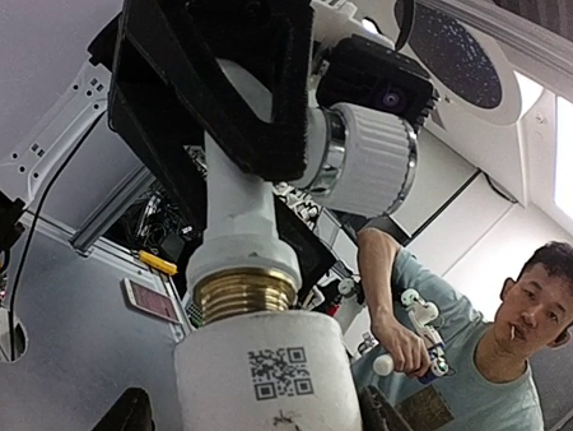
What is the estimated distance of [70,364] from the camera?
1.785 feet

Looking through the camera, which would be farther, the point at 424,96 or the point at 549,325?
the point at 549,325

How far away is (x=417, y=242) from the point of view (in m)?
4.747

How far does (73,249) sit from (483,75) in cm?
289.5

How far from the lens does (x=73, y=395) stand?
0.504 m

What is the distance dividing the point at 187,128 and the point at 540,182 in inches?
171.15

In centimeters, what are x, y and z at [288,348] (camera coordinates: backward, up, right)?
(-8.1, -2.6, 0.1)

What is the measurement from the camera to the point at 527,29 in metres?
0.412

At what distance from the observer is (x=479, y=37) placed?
7.870 feet

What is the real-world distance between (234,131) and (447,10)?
0.524m

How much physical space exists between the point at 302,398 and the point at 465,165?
5175 mm

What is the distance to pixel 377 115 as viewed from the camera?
14.3 cm

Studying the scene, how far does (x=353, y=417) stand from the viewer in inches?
3.14

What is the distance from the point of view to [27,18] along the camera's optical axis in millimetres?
483

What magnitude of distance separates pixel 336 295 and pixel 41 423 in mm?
1519

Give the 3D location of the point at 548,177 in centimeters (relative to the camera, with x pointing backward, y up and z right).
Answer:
(-351.3, 30.4, 242.6)

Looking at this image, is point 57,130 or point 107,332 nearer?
point 57,130

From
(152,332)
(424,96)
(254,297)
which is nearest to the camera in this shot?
(254,297)

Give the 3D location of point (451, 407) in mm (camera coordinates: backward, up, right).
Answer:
(-865, -431, 372)

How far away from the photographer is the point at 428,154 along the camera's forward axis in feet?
16.666

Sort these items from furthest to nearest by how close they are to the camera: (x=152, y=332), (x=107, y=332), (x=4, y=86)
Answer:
(x=152, y=332) → (x=107, y=332) → (x=4, y=86)

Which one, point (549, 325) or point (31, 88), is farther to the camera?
point (549, 325)

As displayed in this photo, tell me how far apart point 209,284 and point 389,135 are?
78mm
